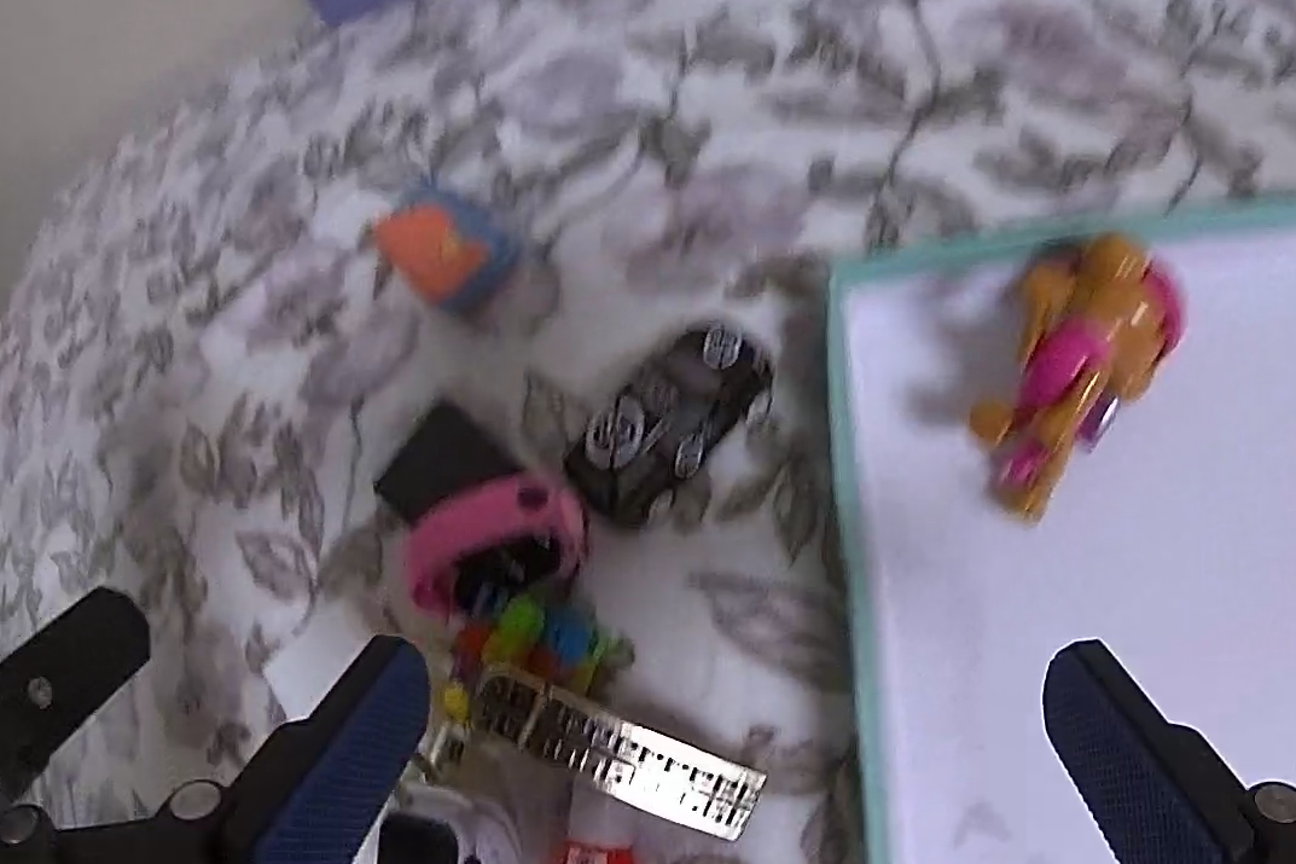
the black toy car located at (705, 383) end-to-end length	7.2 cm.
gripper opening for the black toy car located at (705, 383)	3.3 cm.
